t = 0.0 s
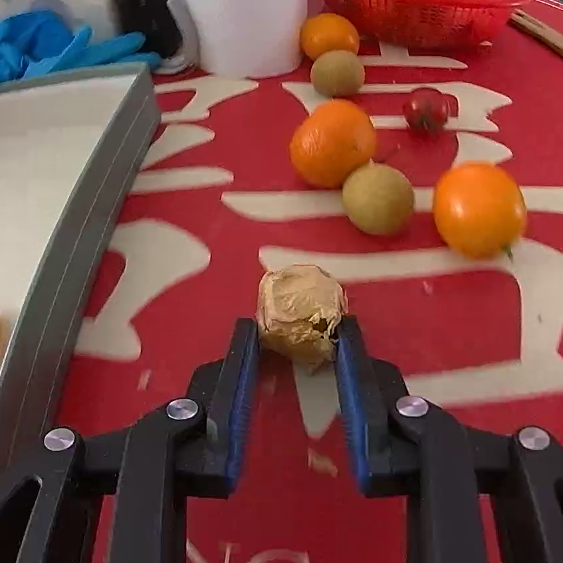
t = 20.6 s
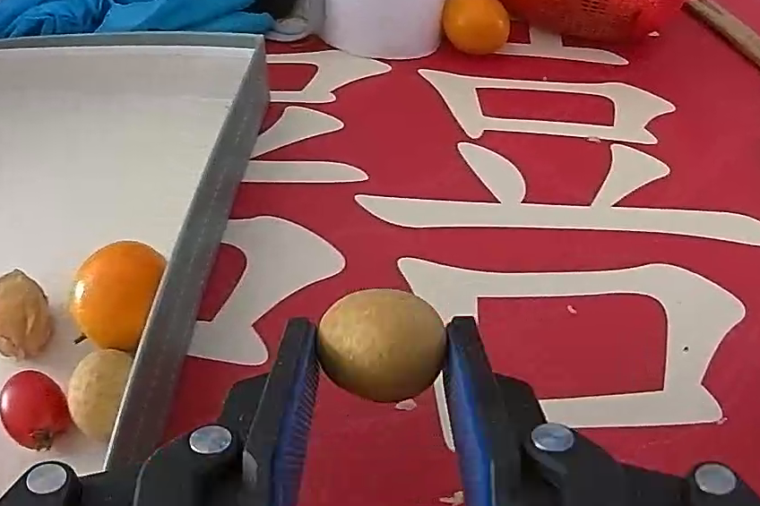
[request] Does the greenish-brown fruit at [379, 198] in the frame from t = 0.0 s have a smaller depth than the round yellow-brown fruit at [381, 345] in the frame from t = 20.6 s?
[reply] no
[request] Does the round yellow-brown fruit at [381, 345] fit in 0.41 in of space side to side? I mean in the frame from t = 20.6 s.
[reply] no
